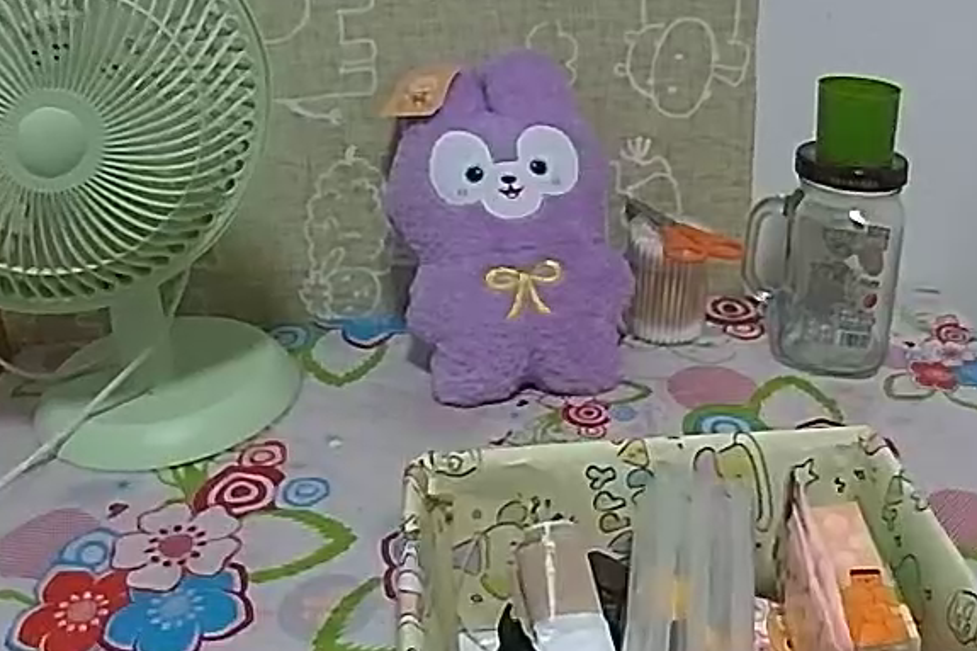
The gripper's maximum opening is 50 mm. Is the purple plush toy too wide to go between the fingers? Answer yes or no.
yes
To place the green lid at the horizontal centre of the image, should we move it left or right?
left
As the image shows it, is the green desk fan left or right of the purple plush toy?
left
